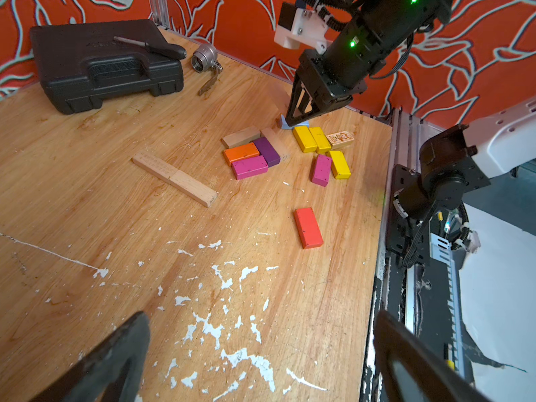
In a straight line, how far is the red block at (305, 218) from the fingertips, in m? about 0.280 m
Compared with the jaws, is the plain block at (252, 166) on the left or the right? left
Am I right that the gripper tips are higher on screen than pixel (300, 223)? no
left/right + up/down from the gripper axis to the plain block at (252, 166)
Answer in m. left 0.017 m and down 0.054 m
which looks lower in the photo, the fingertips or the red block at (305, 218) the fingertips
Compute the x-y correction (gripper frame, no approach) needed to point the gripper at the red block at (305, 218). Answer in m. right 0.072 m and down 0.111 m
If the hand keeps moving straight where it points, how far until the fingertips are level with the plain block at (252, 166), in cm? about 32.0 cm
